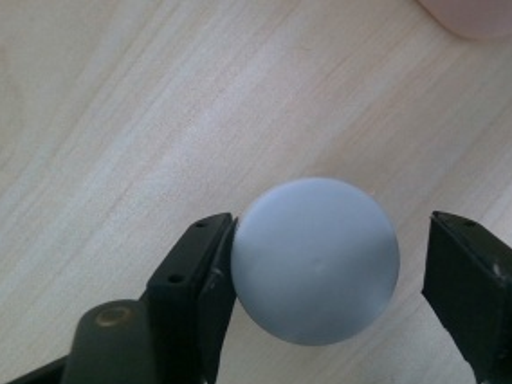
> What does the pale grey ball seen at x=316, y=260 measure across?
40 mm.
